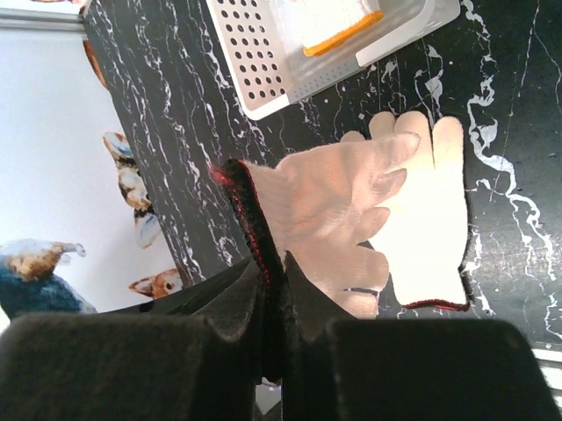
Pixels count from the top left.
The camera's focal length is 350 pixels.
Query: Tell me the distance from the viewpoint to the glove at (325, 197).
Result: 17.9 cm.
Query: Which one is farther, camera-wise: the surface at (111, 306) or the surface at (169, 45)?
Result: The surface at (111, 306) is further away.
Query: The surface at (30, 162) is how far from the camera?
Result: It's about 71.8 cm away.
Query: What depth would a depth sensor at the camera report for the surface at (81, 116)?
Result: It's 80.0 cm away.
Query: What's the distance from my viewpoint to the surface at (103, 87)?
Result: About 84.4 cm.
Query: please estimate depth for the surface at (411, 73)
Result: Depth: 32.0 cm.
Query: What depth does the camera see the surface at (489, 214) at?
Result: I'd say 31.1 cm.
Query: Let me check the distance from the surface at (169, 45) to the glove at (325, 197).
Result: Approximately 52.0 cm.
